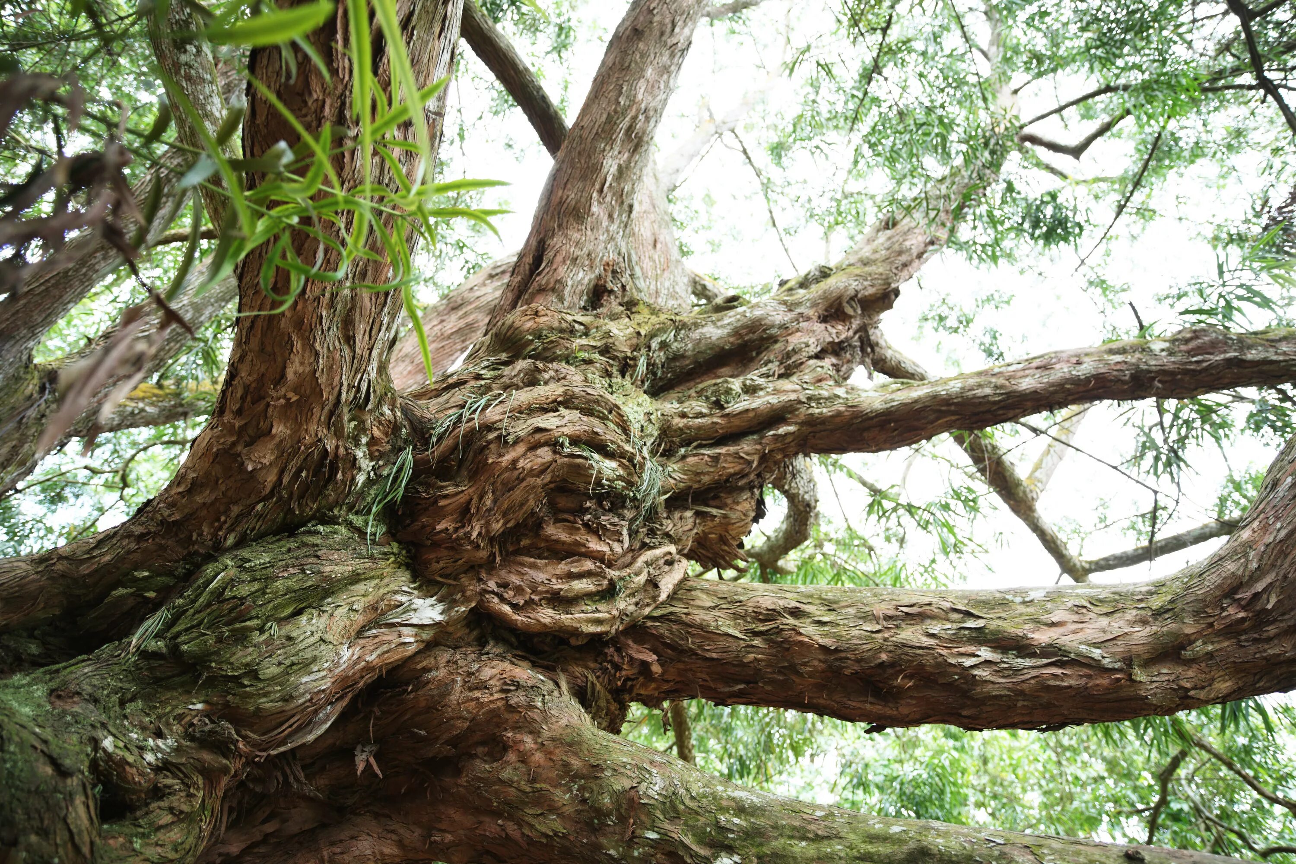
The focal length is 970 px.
The thin branch at pixel 1163,547 is approximately 0.04 m in width.
To grasp the small twig at pixel 1090,455, the gripper must open about 0.01 m.
Seen from the camera, the small twig at pixel 1090,455 lies at a depth of 2.07 m.
The bare twig at pixel 1126,196 appears at a camera distance of 2.41 m.
